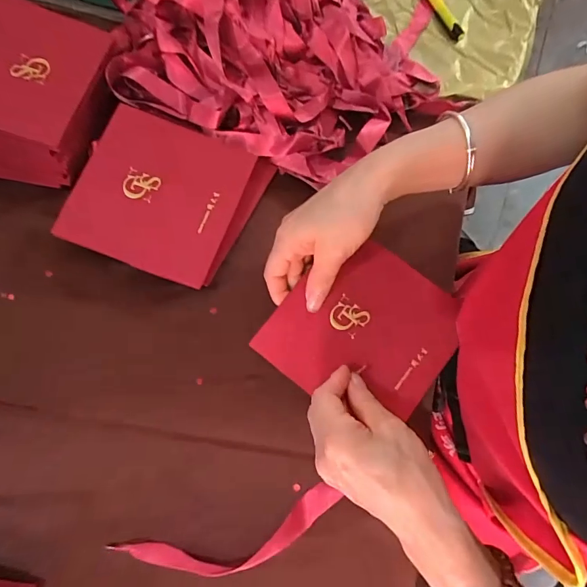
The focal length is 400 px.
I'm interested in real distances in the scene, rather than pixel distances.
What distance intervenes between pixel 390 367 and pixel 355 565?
0.151 metres

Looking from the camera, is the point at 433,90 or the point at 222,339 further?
the point at 433,90

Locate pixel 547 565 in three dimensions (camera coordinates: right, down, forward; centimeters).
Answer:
(11.5, 12.4, 18.3)

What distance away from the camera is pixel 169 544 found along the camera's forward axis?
1.010ft

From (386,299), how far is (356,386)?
0.261 feet

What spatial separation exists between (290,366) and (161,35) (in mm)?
319

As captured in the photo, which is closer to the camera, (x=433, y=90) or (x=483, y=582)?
(x=483, y=582)

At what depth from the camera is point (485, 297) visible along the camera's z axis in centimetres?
25.4

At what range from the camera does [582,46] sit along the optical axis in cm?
112.1

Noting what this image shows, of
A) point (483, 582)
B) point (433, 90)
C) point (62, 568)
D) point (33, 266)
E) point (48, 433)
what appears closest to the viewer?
point (483, 582)

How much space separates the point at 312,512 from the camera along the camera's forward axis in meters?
0.314

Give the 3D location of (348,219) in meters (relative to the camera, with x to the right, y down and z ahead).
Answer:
(0.039, -0.052, 0.286)

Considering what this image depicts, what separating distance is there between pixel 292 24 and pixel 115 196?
0.242m

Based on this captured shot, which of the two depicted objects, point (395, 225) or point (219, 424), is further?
point (395, 225)

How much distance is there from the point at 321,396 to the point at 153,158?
0.264 m

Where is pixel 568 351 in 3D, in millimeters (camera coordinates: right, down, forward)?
(113, 24, 165)

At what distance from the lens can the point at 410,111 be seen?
434 millimetres

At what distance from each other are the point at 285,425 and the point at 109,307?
18.8 cm

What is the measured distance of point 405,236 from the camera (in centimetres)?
39.1

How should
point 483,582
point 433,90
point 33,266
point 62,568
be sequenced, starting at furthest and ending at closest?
point 433,90 > point 33,266 > point 62,568 > point 483,582

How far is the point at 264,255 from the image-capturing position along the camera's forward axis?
1.241 ft

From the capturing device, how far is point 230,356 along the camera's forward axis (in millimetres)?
357

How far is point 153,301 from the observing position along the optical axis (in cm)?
36.4
